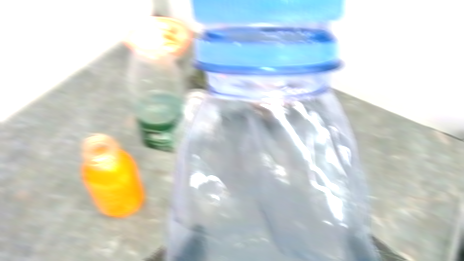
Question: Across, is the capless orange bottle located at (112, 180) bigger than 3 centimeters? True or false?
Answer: true

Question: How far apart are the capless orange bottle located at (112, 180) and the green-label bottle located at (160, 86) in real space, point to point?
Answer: 12.9 centimeters

